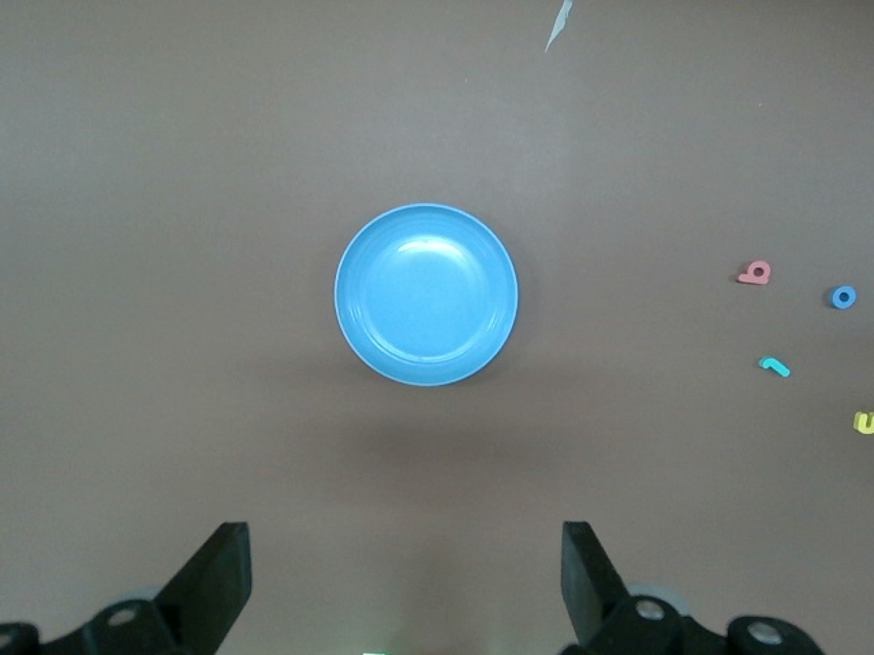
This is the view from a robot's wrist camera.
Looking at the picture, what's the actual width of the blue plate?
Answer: Best guess: 19.7 cm.
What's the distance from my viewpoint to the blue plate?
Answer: About 58.8 cm.
